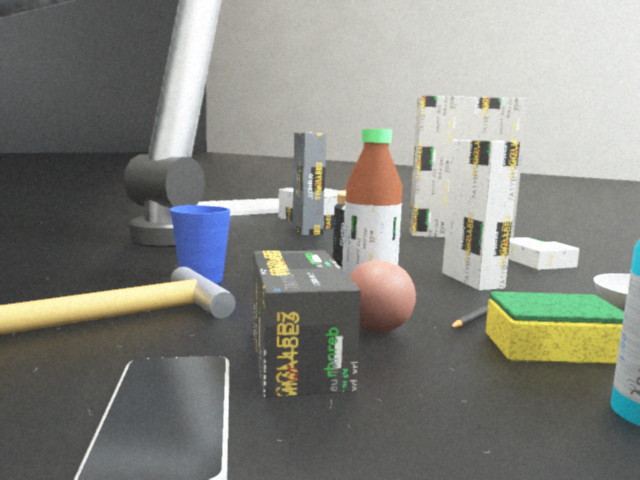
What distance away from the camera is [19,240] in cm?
83.0

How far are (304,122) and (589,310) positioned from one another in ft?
12.172

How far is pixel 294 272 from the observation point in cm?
39.7

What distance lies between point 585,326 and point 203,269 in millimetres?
401

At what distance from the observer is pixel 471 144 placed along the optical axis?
639mm

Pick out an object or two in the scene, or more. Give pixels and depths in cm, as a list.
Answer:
- cup (201, 238): 60.2 cm
- bottle (372, 204): 52.2 cm

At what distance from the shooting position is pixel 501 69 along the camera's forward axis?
305.9cm

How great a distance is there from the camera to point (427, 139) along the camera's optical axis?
3.081 ft

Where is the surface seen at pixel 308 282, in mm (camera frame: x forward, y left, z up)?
(371, 8, -30)

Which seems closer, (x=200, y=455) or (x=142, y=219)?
(x=200, y=455)

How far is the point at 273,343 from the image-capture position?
354 millimetres

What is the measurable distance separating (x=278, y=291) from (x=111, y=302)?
0.222 m

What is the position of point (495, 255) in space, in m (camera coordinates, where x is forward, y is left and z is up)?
(0.632, -0.211, -0.019)

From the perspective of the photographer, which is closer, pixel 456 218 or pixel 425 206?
pixel 456 218

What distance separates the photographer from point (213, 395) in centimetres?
34.5

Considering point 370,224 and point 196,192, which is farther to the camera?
point 196,192

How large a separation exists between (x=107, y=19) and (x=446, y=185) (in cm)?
372.0

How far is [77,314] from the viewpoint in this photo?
475 millimetres
